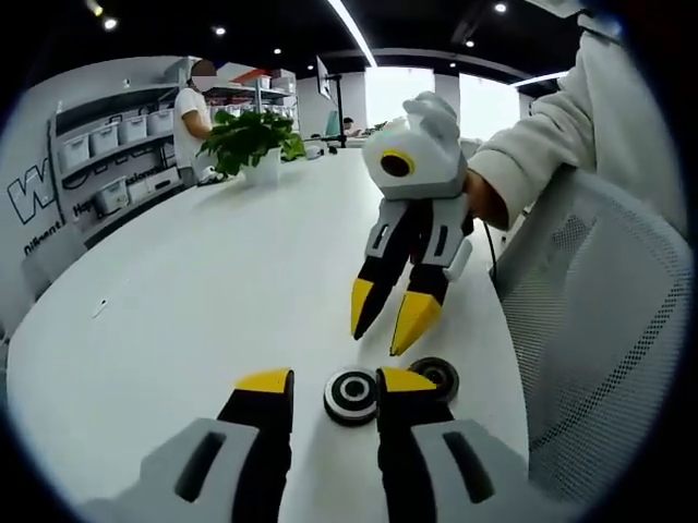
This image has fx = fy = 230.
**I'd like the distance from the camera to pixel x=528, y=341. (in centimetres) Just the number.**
17.5

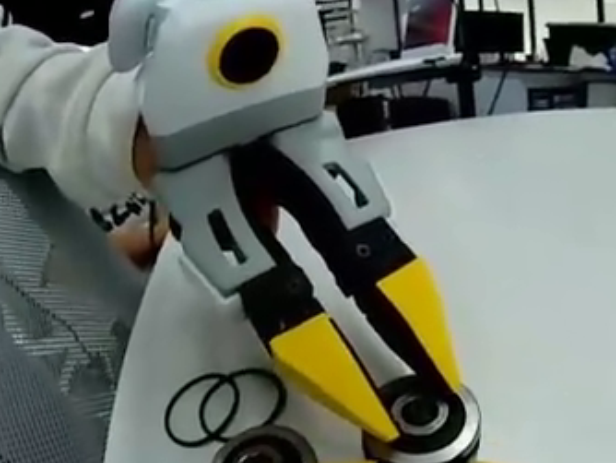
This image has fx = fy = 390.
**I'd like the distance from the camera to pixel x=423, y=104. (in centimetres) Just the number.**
232.3

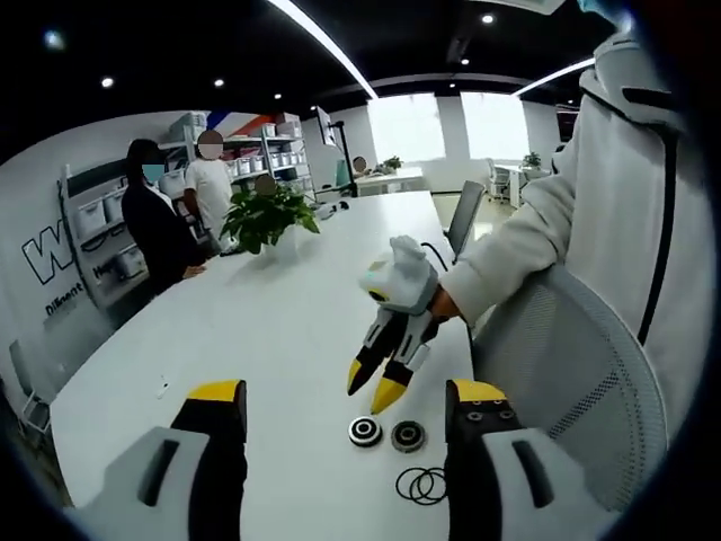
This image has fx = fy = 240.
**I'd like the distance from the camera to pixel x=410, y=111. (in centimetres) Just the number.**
434.8

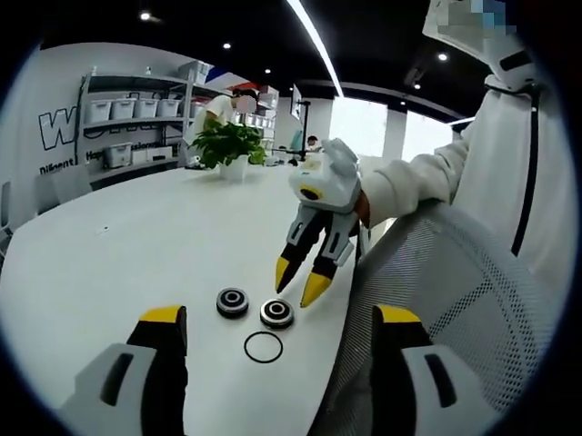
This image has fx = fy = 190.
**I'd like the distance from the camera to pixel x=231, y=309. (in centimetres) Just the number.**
21.4

